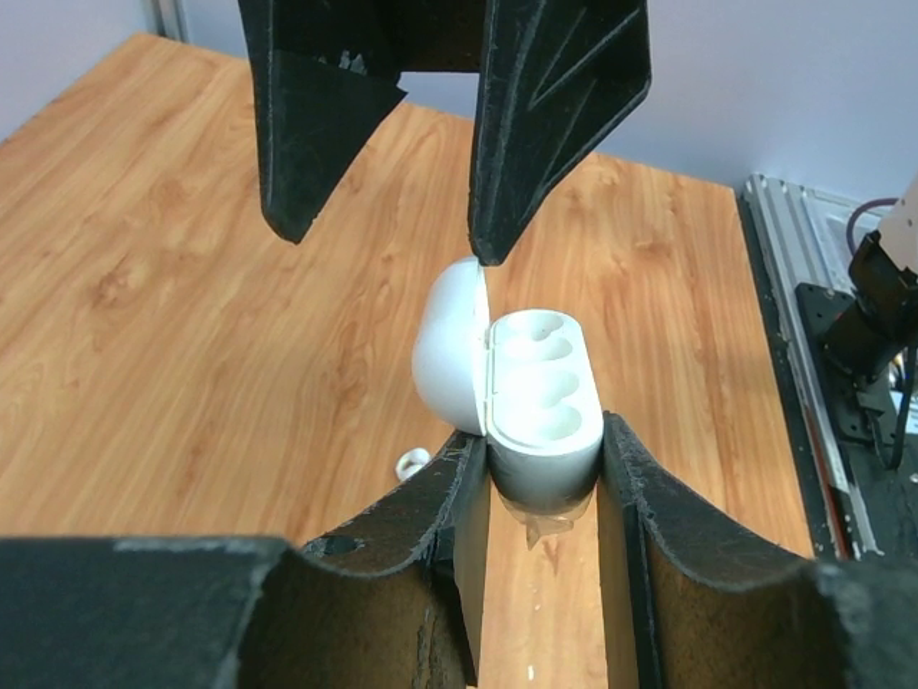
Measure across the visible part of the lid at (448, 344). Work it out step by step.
True size ≈ 1.4 cm
Edge pixels: (416, 343), (485, 346)
Size in the image = √((485 − 416)² + (346 − 343)²) = 69 px
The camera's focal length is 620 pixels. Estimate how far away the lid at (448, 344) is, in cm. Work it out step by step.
Depth = focal length × true size / size in the image = 620 × 1.4 / 69 = 12.6 cm
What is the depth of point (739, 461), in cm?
50.7
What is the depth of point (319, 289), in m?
0.509
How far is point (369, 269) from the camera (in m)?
0.537
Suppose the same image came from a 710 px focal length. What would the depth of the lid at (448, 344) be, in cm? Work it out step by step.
Depth = focal length × true size / size in the image = 710 × 1.4 / 69 = 14.4 cm
